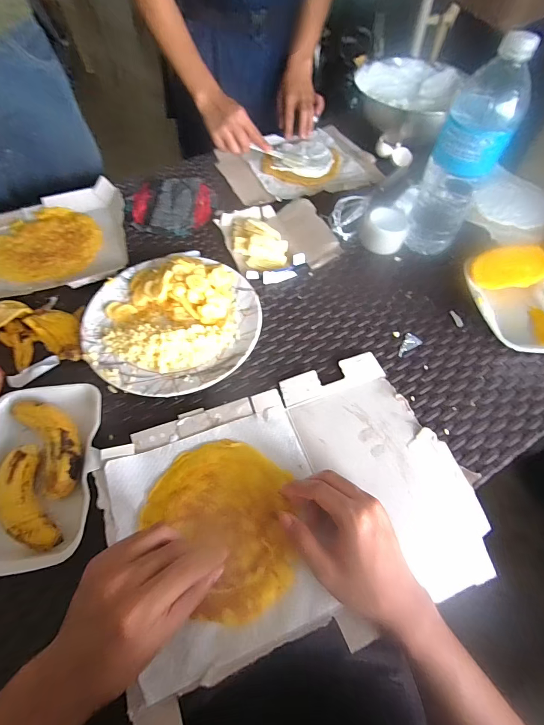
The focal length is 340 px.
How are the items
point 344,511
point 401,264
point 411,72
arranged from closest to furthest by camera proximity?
1. point 344,511
2. point 401,264
3. point 411,72

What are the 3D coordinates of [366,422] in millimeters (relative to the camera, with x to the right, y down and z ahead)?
(109, 70, 393)

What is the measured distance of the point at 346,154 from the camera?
665mm

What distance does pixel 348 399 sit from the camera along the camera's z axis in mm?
409

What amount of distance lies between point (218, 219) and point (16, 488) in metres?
0.45

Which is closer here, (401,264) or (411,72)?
(401,264)

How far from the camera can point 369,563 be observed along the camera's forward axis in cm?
27.2

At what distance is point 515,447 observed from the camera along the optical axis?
38.2 cm

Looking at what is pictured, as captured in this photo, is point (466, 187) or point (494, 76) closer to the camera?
point (494, 76)

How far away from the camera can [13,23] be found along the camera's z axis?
49.6 cm

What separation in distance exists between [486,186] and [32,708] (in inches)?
34.02

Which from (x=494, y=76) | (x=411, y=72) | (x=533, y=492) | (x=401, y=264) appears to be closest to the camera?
(x=494, y=76)

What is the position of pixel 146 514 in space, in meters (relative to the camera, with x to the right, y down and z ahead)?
(-0.124, 0.149, 0.333)

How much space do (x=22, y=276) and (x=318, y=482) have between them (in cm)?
49.4

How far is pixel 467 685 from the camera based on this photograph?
0.27 m

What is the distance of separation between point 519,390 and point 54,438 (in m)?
0.53

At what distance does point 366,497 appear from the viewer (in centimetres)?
30.0

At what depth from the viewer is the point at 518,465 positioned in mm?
1091

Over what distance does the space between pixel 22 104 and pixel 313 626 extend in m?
0.82

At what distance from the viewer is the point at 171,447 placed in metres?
0.37

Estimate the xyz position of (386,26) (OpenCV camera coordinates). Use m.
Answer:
(0.597, -1.758, 1.771)

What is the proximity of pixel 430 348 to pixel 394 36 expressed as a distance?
7.181ft

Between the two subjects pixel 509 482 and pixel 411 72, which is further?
pixel 509 482
